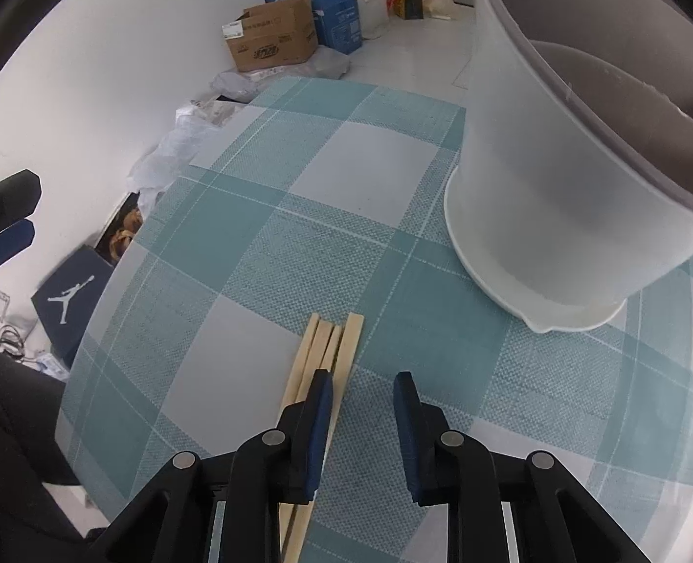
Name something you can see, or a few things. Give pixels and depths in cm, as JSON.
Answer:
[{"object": "chopsticks", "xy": [326, 349], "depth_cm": 12.5}, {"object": "checked tablecloth", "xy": [268, 265], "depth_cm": 14.7}]

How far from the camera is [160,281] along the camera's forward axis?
0.15 m

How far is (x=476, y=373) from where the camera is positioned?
0.11 metres

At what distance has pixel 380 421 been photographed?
111mm

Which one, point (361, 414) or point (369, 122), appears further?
point (369, 122)

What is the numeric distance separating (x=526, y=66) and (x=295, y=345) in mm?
132

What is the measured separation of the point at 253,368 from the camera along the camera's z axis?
0.417 feet

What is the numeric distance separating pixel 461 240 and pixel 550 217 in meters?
0.05

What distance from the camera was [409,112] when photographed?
7.24 inches

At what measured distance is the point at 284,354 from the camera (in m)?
0.13

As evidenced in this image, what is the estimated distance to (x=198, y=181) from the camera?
0.18 meters

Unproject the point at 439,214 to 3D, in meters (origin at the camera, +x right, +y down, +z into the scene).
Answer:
(0.047, -0.034, 0.146)

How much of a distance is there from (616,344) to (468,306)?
0.09 metres

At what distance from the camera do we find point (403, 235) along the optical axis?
144 millimetres

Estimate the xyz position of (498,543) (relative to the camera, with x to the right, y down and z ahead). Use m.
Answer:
(0.029, 0.051, 0.036)

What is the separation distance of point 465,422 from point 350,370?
0.05 metres

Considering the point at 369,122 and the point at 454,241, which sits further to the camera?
the point at 369,122

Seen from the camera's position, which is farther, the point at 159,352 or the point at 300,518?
the point at 159,352
